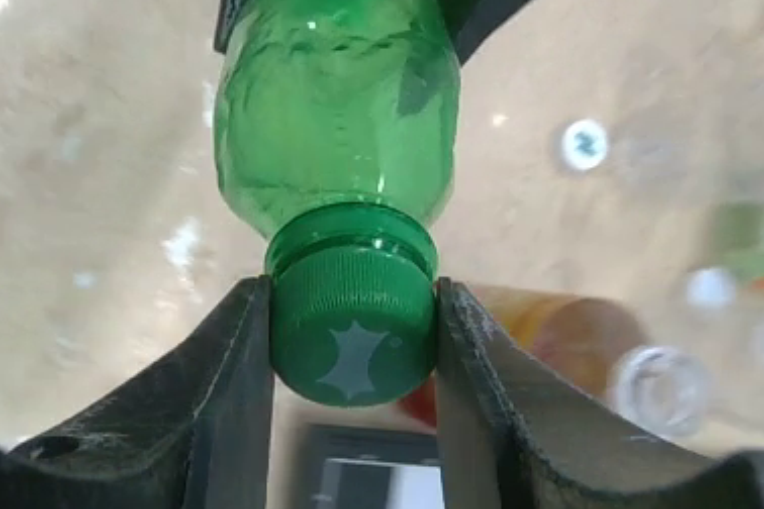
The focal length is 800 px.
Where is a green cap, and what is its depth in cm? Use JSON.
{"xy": [354, 267], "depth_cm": 13.3}
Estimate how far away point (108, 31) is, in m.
0.373
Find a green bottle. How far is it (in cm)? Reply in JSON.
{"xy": [340, 75], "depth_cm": 16.2}
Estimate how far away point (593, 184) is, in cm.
47.8
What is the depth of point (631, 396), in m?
0.264
